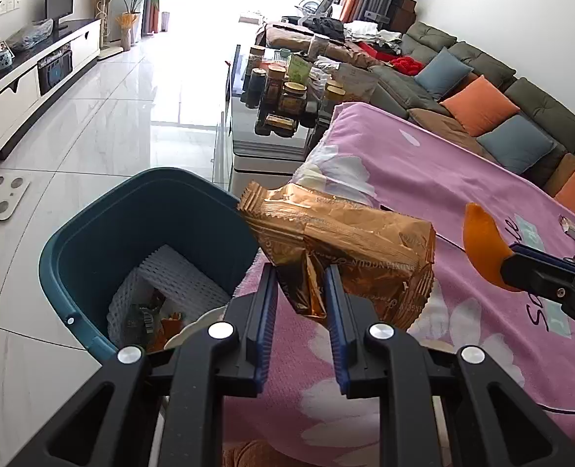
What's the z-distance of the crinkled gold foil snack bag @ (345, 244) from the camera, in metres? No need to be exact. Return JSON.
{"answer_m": 0.13}
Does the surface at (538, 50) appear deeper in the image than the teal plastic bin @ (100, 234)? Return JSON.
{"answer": true}
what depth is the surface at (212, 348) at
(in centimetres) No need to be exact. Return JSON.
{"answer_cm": 8}
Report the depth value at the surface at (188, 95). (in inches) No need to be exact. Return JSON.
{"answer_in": 73}
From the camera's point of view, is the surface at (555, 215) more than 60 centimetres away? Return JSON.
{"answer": false}
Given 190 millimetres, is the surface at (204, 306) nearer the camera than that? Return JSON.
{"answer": false}
